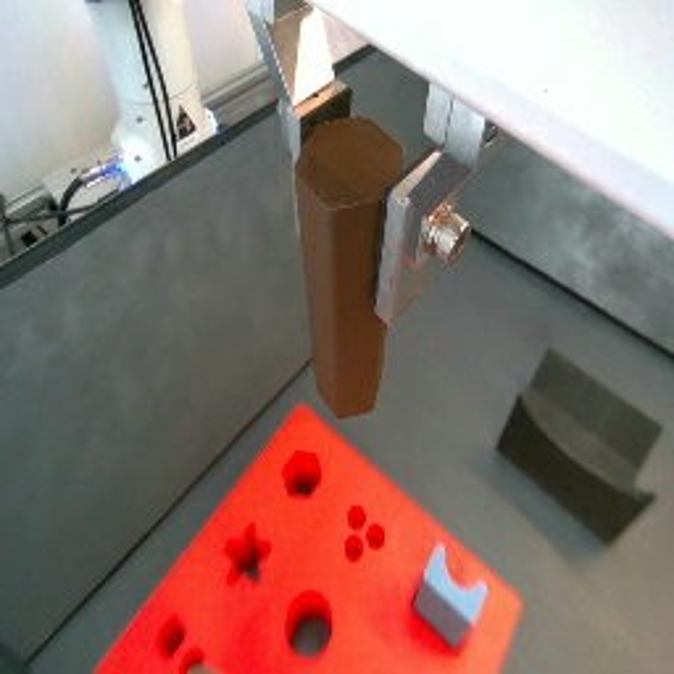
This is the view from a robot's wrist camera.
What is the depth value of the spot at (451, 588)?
Its depth is about 27.6 centimetres.
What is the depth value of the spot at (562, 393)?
Its depth is about 45.3 centimetres.
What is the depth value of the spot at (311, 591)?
Its depth is about 32.4 centimetres.
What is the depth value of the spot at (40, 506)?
Its depth is about 35.0 centimetres.
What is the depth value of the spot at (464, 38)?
Its depth is about 7.4 centimetres.
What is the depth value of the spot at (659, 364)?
Its depth is about 49.1 centimetres.
